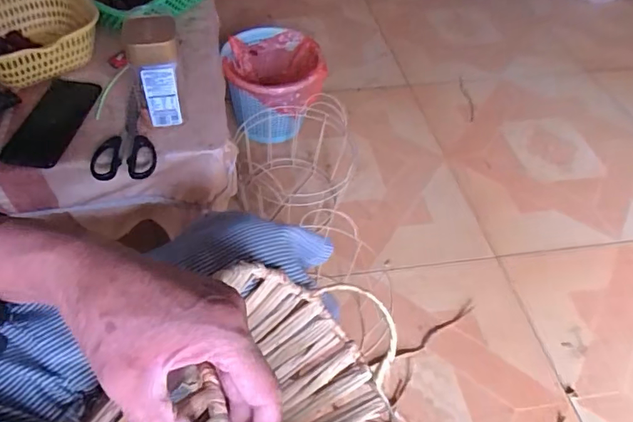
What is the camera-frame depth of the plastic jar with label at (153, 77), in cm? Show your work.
Edge pixels: (147, 15), (158, 128)
True span parallel to the image plane ≈ 14.8 cm
Apparent span = √((158 − 147)² + (128 − 15)²) = 114 px
Focal length ≈ 460 px
Depth = focal length × true span / apparent span = 460 × 14.8 / 114 = 59.7 cm
